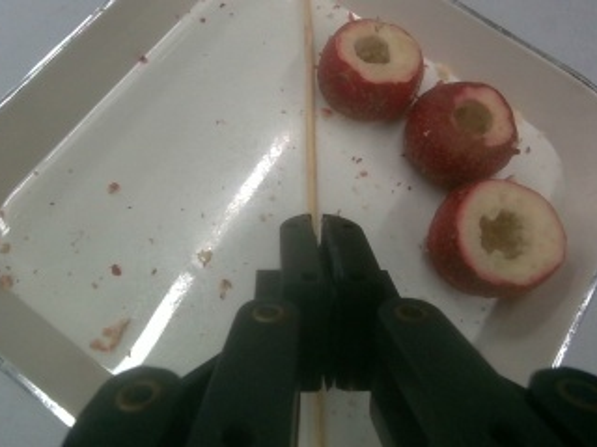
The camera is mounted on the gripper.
**Question:** How far is the thin wooden skewer at x=312, y=120 from where the picture was taken in centimetres? Answer in a sentence.
**Answer:** That's 12.5 centimeters.

**Question:** More than 18 centimeters between the camera and the tray floor at x=111, y=336?
**Answer:** no

**Question:** Tell me the distance between the camera and pixel x=362, y=397. (Unit: centimetres) Tell me briefly.
**Answer:** Close to 10.6 centimeters.

